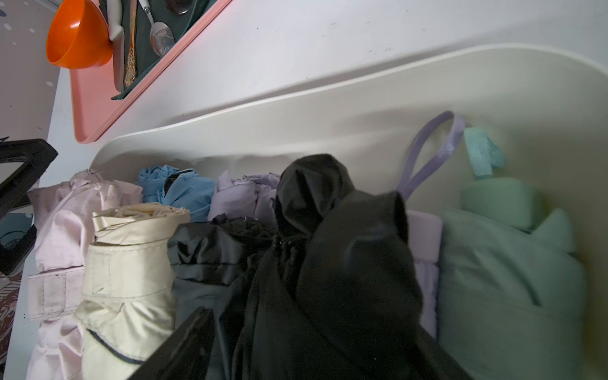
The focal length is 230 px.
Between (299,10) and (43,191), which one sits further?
(299,10)

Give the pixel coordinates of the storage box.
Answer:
[323,125]

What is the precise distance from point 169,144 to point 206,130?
5.8cm

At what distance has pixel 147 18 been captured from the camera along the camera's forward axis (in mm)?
340

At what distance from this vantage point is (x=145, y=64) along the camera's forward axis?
1.068 feet

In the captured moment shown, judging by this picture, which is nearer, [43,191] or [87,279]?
[87,279]

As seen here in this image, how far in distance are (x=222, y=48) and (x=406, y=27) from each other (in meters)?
0.206

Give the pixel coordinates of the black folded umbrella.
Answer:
(323, 232)

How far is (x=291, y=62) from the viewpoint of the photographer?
23.3 cm

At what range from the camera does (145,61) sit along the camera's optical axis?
32.6 cm

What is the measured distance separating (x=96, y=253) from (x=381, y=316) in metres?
0.160

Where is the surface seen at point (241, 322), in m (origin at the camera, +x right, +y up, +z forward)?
(-0.030, -0.059, 0.110)

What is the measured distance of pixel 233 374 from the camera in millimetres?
104

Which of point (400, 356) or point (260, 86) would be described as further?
point (260, 86)

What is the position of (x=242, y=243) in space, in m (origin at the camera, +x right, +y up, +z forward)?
(-0.034, -0.028, 0.129)

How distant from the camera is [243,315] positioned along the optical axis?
110 mm

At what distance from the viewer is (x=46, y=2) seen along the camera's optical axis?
0.494 metres

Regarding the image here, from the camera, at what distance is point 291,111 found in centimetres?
15.7

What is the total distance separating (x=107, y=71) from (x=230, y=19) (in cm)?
26.4
